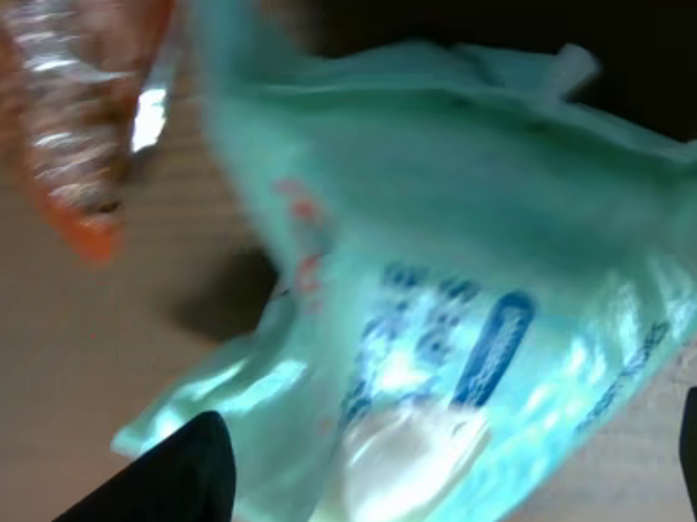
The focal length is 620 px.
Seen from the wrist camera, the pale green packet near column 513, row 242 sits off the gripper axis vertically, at 4 centimeters up.
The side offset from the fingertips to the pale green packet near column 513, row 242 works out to 1 centimeter to the right.
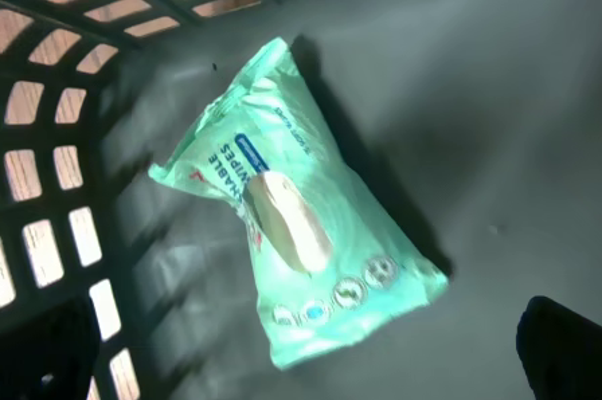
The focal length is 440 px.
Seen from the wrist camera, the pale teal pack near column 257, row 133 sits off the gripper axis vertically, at 1 centimeter up.
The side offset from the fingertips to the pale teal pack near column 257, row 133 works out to 2 centimeters to the left.
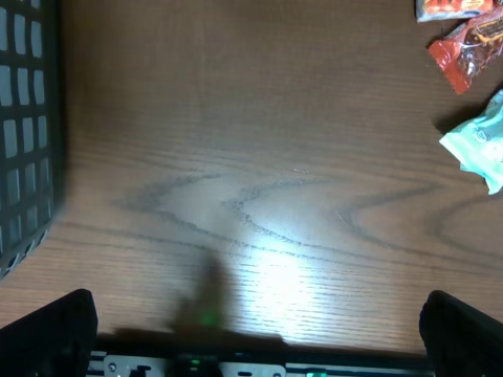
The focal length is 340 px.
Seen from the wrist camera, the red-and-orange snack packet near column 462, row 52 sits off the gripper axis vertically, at 5 centimeters up.
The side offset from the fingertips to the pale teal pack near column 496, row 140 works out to 21 centimeters to the right.
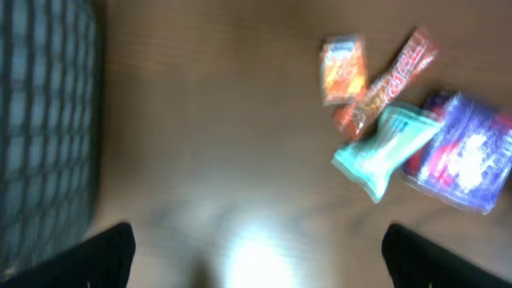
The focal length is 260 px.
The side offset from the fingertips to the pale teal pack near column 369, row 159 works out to 15 centimeters to the right.
